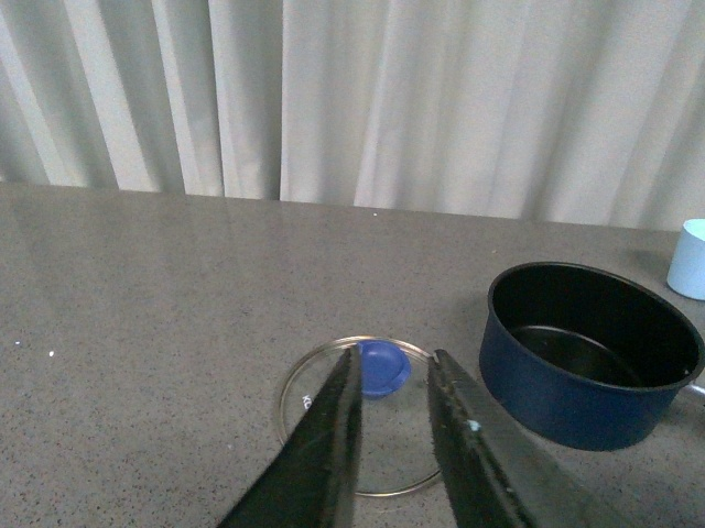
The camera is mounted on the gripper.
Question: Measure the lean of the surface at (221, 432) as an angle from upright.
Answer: 90 degrees

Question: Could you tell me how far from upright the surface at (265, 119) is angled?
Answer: 7 degrees

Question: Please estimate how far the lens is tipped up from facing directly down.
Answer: 59 degrees

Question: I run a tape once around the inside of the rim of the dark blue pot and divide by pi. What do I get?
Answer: 16 cm

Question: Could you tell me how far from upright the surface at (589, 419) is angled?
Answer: 7 degrees

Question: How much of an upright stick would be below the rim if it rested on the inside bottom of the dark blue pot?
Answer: 8 cm

